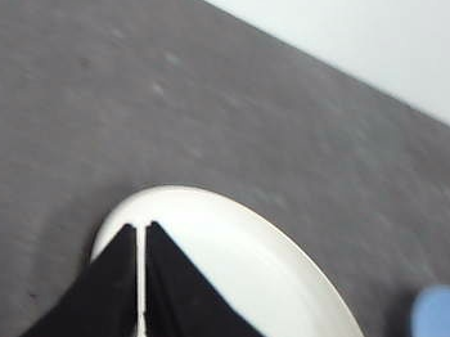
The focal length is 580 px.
> Quick one: is the white plate at (268, 279) leftward of the tool tip? Format: JSON
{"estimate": false}
> If I'm looking through this camera, how far away is the white plate at (268, 279), in cm? Format: JSON
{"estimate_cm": 42.1}
> Find the gripper-frame vertical offset from the pointing axis to the white plate at (268, 279). Give it in cm. Format: JSON Use signs: + is up.
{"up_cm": -19.8}
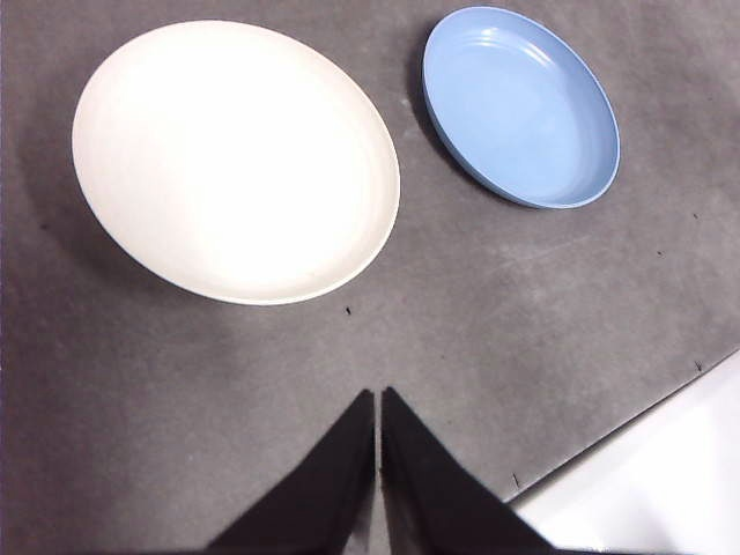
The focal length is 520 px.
> Quick one: is the white plate at (237, 164) leftward of the tool tip? Format: JSON
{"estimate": true}
> If I'm looking through this camera, how far away is the blue plate at (520, 110), in cm? Format: JSON
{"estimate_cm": 48.1}
> Find the gripper-frame vertical offset from the pointing axis to the blue plate at (520, 110). Give it in cm. Format: JSON Count up as positive.
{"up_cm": 4.6}
